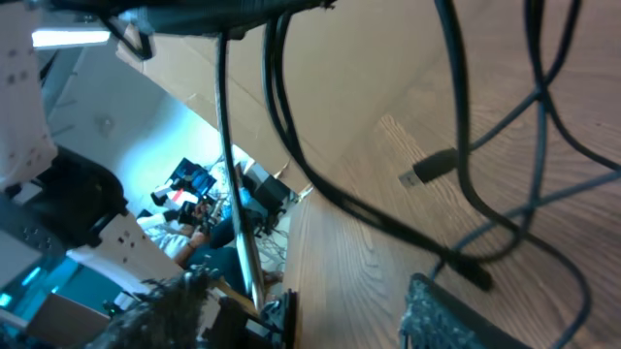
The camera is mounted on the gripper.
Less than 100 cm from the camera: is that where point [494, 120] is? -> yep
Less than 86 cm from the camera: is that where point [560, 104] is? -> yep
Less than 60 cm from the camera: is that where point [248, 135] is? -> nope
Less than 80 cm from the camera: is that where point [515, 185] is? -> yep
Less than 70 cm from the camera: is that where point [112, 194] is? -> yep
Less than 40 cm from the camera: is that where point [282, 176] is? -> nope
